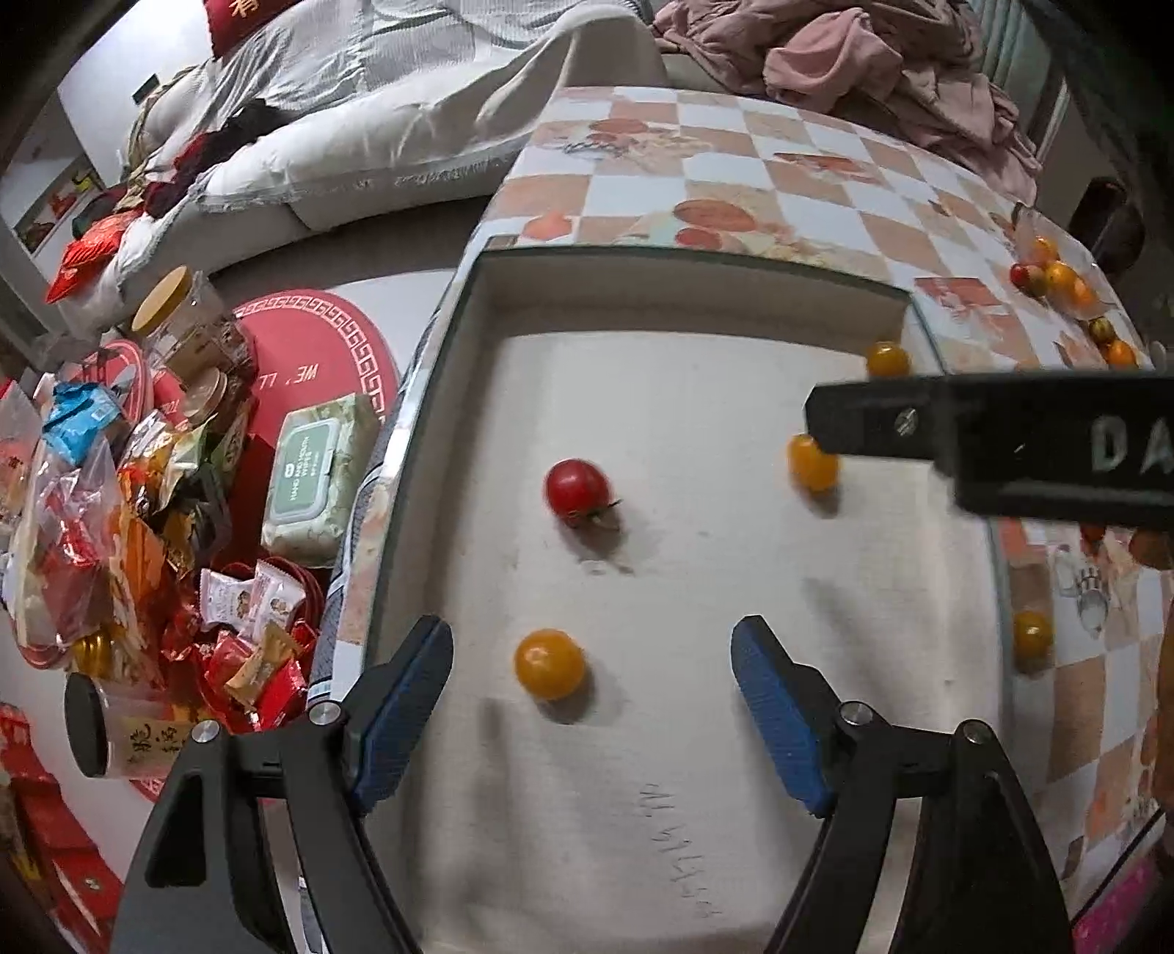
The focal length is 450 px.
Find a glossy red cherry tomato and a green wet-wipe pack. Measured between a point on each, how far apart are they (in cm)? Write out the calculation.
Glossy red cherry tomato: at (578, 489), depth ≈ 14.2 cm
Green wet-wipe pack: at (316, 478), depth ≈ 32.9 cm
Difference across the image ≈ 22.7 cm
Depth difference = 32.9 − 14.2 = 18.7 cm
Straight-line distance = √(difference across the image² + depth difference²) = √(22.7² + 18.7²) = 29.4 cm
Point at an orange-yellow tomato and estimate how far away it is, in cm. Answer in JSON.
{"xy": [811, 463], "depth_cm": 14.3}
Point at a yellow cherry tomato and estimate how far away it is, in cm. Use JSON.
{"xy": [551, 663], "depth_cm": 12.2}
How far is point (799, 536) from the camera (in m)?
0.15
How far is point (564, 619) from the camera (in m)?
0.14
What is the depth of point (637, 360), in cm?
18.6
